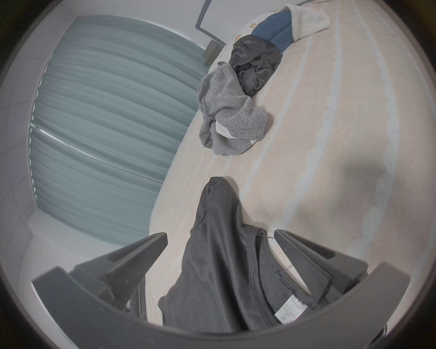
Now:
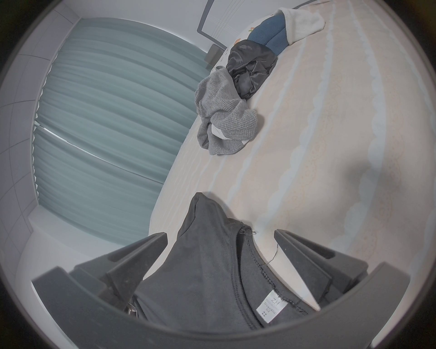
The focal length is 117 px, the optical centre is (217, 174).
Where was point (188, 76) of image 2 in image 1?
[185, 73]
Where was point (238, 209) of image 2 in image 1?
[250, 212]
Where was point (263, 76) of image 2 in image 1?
[269, 72]
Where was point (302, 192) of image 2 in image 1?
[320, 196]
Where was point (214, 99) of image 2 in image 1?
[220, 96]
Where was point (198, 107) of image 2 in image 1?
[201, 104]
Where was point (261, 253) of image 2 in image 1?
[278, 259]
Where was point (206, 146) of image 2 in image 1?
[209, 145]
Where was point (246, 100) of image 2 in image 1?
[251, 97]
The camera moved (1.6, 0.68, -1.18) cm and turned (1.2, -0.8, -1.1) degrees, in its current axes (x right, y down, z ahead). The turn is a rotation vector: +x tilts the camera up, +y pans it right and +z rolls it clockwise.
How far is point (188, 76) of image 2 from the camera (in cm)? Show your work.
Match in image 1: (185, 73)
Lens distortion: too large to triangulate
Estimated depth ≈ 107.5 cm
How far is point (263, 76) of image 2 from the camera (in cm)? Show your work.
Match in image 1: (269, 72)
Lens distortion: too large to triangulate
Estimated depth ≈ 22.5 cm
